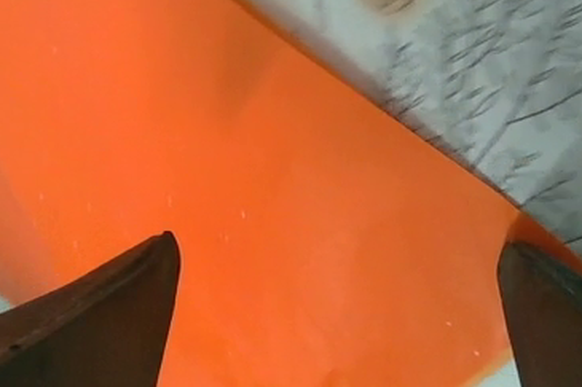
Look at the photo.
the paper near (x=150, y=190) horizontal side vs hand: left
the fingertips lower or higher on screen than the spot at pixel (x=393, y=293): higher
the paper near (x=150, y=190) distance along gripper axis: 5.8 centimetres
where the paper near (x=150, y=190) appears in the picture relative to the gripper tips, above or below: above
